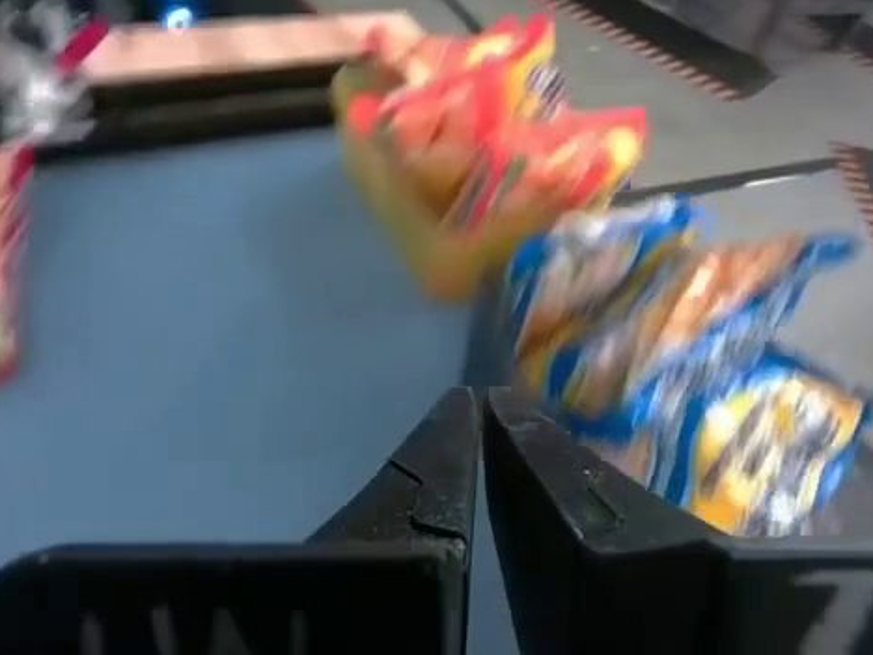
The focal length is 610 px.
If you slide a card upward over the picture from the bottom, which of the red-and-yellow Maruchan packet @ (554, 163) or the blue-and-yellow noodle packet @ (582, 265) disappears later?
the red-and-yellow Maruchan packet
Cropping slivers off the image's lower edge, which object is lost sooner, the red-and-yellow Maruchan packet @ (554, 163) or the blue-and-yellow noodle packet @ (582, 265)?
the blue-and-yellow noodle packet
